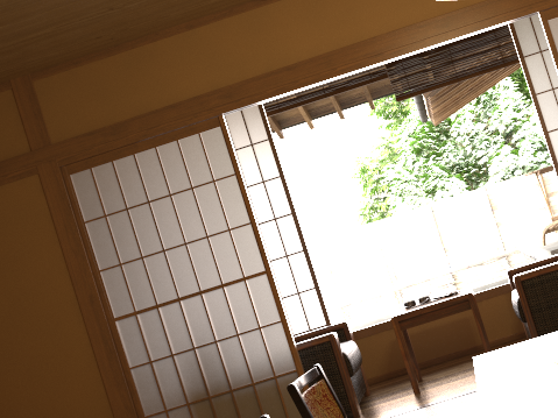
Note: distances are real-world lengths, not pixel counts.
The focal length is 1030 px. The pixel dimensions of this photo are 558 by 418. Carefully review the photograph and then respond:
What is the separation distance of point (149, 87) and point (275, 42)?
771mm

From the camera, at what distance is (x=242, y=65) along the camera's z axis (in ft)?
19.6

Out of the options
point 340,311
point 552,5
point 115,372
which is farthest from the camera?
point 340,311

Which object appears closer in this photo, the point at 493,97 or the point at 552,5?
the point at 552,5

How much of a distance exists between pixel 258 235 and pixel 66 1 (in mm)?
1698

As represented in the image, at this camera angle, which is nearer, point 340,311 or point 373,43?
point 373,43

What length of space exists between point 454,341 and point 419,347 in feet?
0.85

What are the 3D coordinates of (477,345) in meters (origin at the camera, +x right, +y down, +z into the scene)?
(1.44, 0.99, 7.39)

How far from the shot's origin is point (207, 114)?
601 centimetres

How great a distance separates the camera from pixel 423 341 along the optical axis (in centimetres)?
745

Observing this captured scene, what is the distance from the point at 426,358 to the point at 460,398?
5.92 feet

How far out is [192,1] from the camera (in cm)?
566

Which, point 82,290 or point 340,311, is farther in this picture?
point 340,311

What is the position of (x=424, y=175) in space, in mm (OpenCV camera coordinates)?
(2509, -584, 17672)

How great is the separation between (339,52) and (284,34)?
0.33 m

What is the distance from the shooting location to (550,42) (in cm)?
571

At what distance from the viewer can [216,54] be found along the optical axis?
601cm

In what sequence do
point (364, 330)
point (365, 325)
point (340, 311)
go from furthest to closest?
point (340, 311)
point (365, 325)
point (364, 330)

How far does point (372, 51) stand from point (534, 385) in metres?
2.94

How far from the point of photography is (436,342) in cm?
744

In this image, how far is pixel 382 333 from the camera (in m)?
7.51

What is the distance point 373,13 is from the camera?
586 cm

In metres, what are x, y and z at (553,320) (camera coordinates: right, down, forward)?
(1.63, 0.67, 6.01)
